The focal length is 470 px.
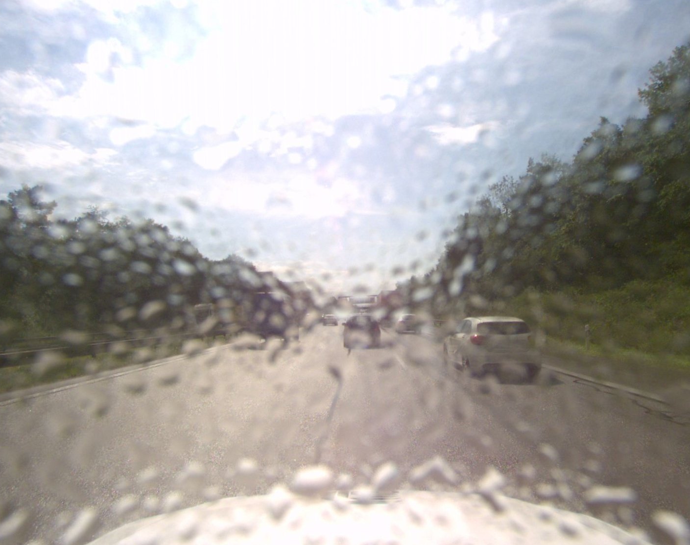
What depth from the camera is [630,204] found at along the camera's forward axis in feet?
89.1

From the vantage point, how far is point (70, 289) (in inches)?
2494

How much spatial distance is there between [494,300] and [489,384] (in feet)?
144

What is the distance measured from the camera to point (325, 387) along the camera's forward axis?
9.78 meters

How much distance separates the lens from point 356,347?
2123 cm

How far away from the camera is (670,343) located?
16821 mm

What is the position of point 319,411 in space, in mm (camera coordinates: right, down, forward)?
(-396, 2152, 7297)

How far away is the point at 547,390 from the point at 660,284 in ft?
58.2

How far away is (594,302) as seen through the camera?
2589 cm

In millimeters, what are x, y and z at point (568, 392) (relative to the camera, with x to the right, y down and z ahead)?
(4204, 2241, 8698)

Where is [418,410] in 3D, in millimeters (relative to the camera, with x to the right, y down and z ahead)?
(1170, 2150, 7300)

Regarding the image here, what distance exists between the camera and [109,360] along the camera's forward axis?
48.2 ft

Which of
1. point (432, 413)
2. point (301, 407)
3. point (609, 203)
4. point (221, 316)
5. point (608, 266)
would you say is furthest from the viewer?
point (221, 316)

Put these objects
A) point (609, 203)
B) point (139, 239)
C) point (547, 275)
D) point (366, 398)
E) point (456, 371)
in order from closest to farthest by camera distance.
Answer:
1. point (366, 398)
2. point (456, 371)
3. point (609, 203)
4. point (547, 275)
5. point (139, 239)

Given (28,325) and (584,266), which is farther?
(28,325)

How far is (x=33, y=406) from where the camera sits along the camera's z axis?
8285 mm

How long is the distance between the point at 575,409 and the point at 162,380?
365 inches

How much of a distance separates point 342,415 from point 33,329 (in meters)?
49.1

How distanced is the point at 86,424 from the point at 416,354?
1232cm

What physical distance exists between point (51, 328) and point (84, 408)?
47637 mm

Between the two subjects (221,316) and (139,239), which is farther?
(139,239)

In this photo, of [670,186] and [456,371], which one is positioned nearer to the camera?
[456,371]

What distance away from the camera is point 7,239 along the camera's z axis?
160 feet
